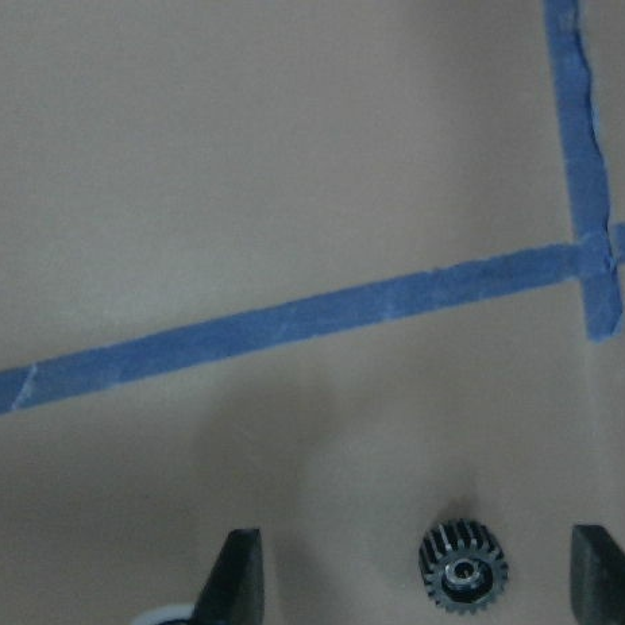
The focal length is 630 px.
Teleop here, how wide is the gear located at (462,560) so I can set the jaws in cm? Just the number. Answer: 2.1
